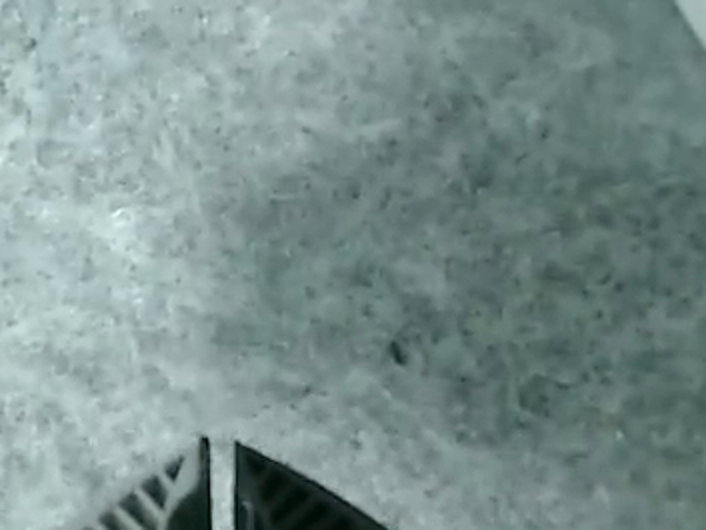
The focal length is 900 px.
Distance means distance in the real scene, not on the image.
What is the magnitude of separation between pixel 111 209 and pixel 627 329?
0.083m

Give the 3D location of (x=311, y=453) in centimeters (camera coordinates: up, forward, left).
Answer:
(-3.0, 14.3, 0.7)

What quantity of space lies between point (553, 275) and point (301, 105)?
0.047m

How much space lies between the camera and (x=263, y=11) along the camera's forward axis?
0.143 m

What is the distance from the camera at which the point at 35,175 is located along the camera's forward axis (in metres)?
0.149

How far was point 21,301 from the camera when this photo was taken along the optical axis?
5.88 inches

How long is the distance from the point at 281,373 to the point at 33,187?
52 mm

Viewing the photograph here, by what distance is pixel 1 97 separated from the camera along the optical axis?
0.150 m

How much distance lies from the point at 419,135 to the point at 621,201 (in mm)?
31

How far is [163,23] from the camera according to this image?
0.146 meters

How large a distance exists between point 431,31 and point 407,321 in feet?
0.143

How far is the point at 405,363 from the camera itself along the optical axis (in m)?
0.140

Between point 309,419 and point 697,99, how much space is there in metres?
0.074

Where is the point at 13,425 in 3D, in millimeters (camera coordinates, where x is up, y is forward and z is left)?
(-27, 150, 58)

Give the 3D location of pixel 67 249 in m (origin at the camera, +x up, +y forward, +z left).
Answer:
(0.003, 0.148, 0.047)

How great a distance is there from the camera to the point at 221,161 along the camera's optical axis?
14.4 cm

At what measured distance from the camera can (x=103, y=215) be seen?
14.7 cm

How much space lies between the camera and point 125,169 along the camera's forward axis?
147 mm
